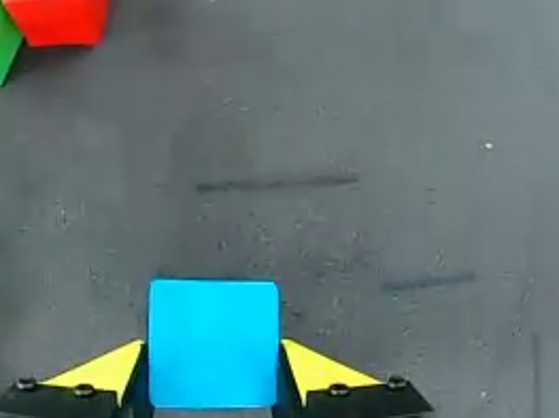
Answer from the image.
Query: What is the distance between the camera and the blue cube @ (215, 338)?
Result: The blue cube @ (215, 338) sits about 3.8 in away.
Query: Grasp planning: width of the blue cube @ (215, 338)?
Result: Something like 1.2 in.
